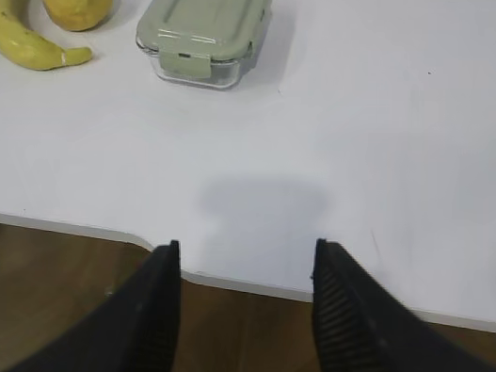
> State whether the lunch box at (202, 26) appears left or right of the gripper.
Left.
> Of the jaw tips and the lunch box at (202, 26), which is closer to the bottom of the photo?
The jaw tips.
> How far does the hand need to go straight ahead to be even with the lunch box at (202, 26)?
Approximately 30.5 cm.
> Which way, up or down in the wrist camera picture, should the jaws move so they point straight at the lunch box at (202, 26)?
Up.
